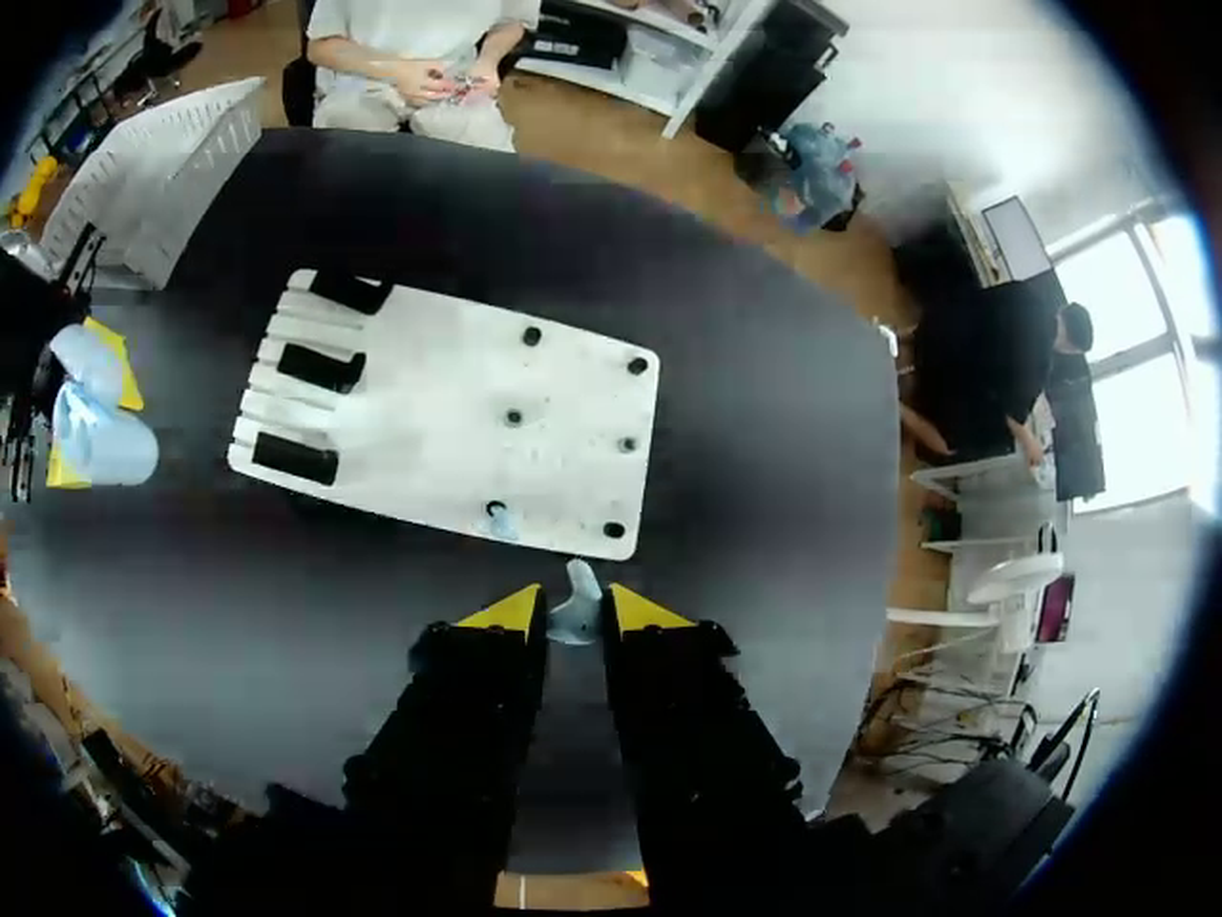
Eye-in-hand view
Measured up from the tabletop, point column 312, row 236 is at 0.0 cm.
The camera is 26.5 cm above the tabletop.
